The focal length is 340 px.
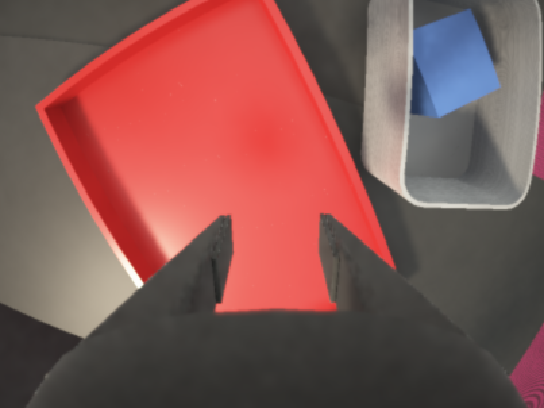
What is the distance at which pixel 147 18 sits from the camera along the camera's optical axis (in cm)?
22.1

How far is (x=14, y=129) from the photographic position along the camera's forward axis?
239 millimetres

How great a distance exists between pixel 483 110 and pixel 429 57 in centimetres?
8.9

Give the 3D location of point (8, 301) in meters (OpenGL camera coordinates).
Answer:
(-0.292, -0.111, -0.291)

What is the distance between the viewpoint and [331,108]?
0.798 ft

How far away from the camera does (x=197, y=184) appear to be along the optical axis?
255 mm

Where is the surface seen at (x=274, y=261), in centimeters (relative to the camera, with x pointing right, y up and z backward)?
(0.2, -4.6, -27.4)

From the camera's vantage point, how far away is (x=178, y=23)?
0.211 meters

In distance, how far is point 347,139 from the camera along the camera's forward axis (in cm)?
25.0

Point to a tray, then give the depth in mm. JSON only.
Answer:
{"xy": [212, 147], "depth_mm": 247}

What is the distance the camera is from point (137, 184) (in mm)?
254

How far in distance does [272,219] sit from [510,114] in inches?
7.74

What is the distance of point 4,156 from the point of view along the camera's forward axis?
245mm

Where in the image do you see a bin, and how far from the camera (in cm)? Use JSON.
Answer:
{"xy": [474, 133], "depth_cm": 24.4}

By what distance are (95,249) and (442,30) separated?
0.315 metres

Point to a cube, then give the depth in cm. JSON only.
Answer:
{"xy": [450, 65], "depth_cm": 17.9}
